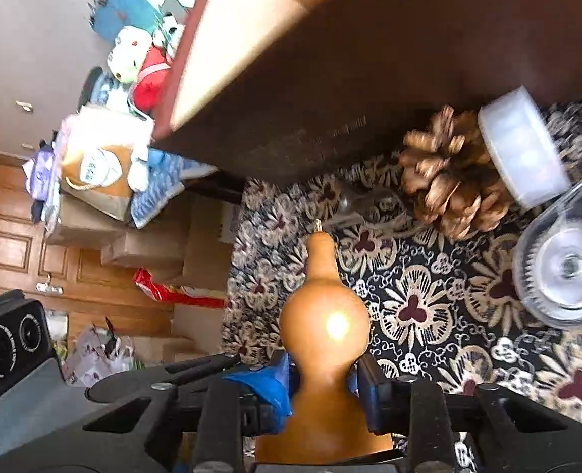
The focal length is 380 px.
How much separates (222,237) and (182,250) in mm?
149

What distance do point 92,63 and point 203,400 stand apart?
123.9 cm

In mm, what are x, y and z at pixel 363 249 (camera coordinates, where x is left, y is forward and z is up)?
(-41, 210, -7)

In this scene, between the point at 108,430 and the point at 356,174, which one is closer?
the point at 108,430

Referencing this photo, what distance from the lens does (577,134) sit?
122 mm

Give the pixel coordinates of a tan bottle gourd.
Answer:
(326, 324)

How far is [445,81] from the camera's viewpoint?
0.137 metres

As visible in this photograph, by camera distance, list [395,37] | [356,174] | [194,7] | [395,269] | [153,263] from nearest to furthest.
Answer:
1. [395,37]
2. [395,269]
3. [356,174]
4. [194,7]
5. [153,263]

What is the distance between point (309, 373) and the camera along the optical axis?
0.385 feet

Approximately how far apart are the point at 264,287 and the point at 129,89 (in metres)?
0.780

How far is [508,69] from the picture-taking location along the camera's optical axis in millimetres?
119

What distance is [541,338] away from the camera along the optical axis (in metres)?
0.120

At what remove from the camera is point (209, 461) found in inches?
2.22

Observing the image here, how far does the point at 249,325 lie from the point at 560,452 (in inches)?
10.02

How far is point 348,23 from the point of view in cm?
11.3

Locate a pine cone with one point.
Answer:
(453, 183)

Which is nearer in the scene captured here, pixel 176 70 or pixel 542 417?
pixel 542 417

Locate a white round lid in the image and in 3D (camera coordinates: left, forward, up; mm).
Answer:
(523,148), at (-83, 116, 34)

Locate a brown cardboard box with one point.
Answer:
[427, 42]

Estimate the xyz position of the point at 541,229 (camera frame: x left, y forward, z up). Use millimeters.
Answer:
(-100, 127, 5)

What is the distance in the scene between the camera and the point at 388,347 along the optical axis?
181 mm
